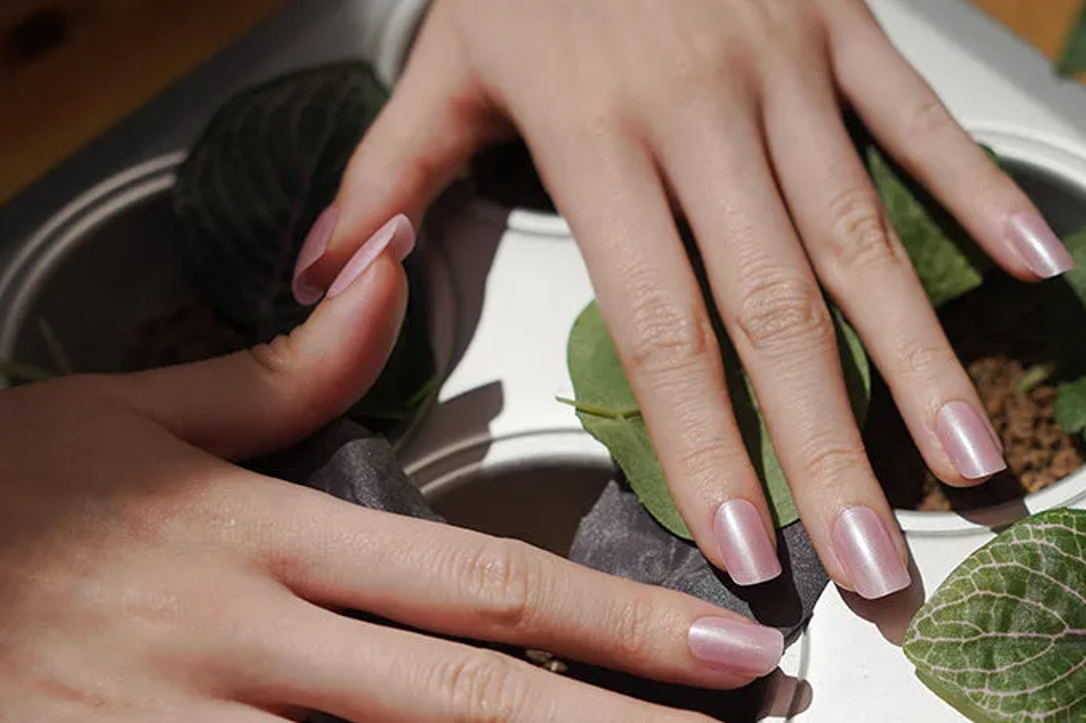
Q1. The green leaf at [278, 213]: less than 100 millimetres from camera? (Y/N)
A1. N.

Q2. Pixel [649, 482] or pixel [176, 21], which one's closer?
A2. Pixel [649, 482].

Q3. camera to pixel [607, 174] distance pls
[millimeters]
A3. 267 millimetres.

